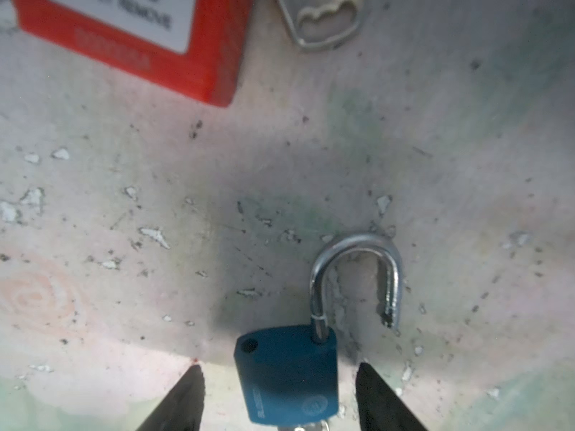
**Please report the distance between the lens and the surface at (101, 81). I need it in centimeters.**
6.7

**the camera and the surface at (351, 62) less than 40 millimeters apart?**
No.

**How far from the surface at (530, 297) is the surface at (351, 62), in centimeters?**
9.7

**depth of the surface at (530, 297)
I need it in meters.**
0.087

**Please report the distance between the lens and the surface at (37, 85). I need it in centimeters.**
6.8

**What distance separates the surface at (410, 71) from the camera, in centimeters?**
6.7

